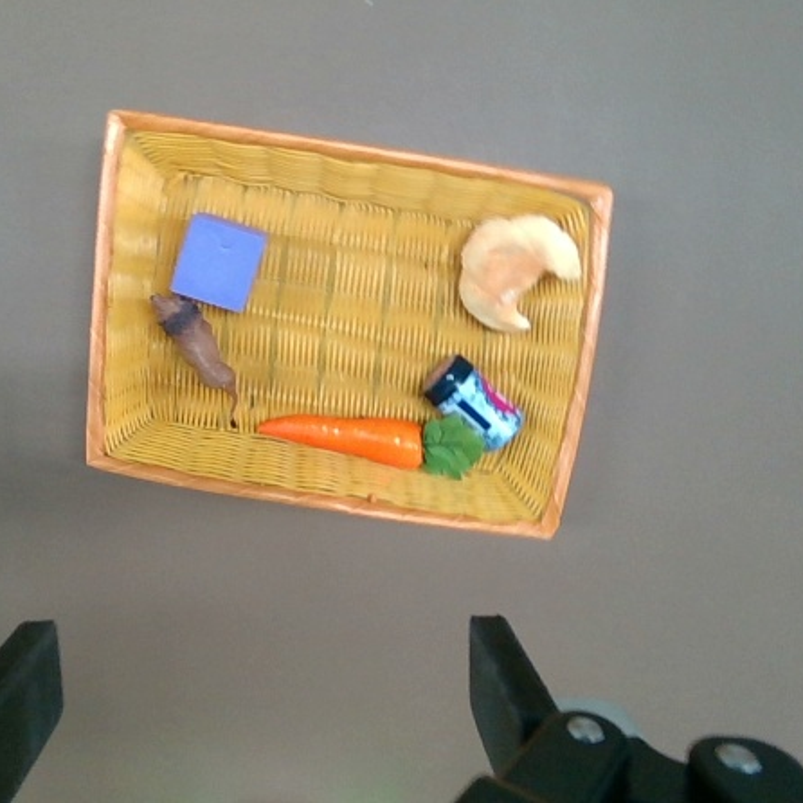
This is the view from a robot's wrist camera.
Prompt: I need the length of the yellow wicker tray. Measure in centimetres.
Response: 39.4 centimeters.

Prompt: Planning a pinch grasp on the yellow wicker tray: how wide is it, in centimetres?
Response: roughly 28.0 centimeters

